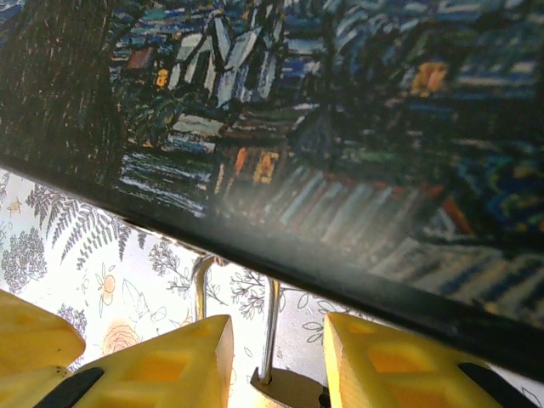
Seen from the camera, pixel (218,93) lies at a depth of 54 mm.
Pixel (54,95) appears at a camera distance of 85 mm.
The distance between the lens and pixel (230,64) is 54 mm.
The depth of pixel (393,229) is 37 mm.
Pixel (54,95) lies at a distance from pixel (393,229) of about 91 mm.
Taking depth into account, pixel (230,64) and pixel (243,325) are 119 mm apart.
